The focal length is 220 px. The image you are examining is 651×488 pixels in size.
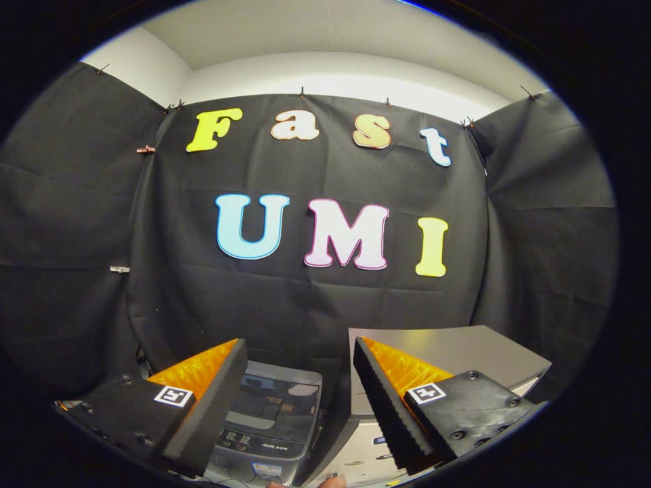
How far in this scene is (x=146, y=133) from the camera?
0.76 meters

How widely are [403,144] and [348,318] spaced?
965 millimetres

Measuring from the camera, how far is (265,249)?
86.8 cm

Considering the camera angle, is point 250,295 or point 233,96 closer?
point 250,295

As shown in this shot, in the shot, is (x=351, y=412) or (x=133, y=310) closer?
(x=351, y=412)

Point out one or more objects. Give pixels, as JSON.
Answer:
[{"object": "grey flat-topped cabinet", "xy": [458, 350]}, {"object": "small grey washing machine", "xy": [268, 419]}]

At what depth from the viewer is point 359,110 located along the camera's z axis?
0.97 m

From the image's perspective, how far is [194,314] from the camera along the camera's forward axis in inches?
31.74

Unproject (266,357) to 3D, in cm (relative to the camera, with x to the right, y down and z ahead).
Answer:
(-23.8, 55.5, 80.7)

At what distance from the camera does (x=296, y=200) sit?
2.954 ft

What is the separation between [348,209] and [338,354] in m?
0.70

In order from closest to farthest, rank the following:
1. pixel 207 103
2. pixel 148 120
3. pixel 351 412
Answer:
pixel 351 412 < pixel 148 120 < pixel 207 103

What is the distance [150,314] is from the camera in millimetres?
781

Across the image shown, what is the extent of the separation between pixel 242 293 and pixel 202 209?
457 millimetres

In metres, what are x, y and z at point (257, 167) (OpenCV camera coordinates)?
(-0.294, -0.398, 0.904)

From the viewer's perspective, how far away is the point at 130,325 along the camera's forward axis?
0.73 metres

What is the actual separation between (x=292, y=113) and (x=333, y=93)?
31.7cm

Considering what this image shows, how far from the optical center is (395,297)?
88.6cm
